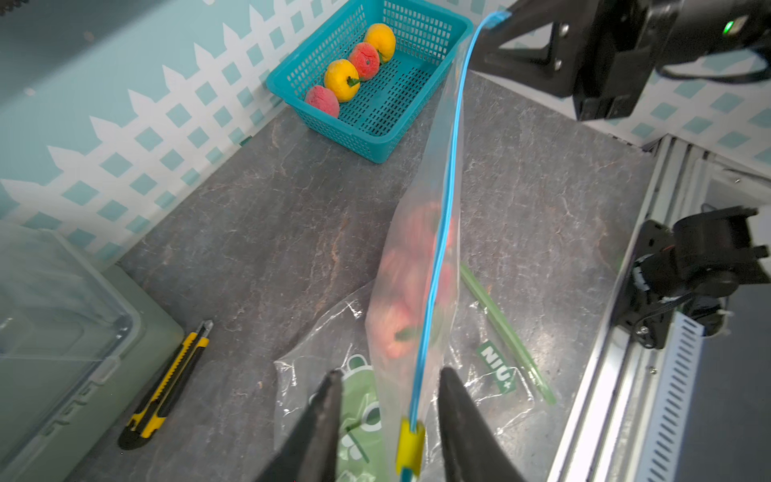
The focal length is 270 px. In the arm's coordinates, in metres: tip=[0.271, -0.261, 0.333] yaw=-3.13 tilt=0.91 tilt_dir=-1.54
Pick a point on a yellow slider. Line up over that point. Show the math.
Yellow slider: at (410, 445)
Where the gripper would land: (397, 374)
Gap right in the image: about 0.007 m
Gap up in the image: about -0.016 m
Image right, in the arm's axes = (cos(yaw), sin(yaw)) = (cos(-3.13), sin(-3.13)) = (-1.000, -0.012)
Image up, in the arm's axes = (-sin(yaw), cos(yaw)) = (0.012, -1.000)
Move = gap right * image right + gap up * image up = 0.007 * (-1.000, -0.012) + (-0.016) * (0.012, -1.000) = (-0.007, 0.016) m
New position = tip + move = (0.271, -0.261) + (-0.007, 0.016) = (0.264, -0.245) m
Length of the move = sqrt((-0.007)^2 + 0.016^2) = 0.017 m
Lined up before the move (within 0.02 m)? 0.017 < 0.02, so yes
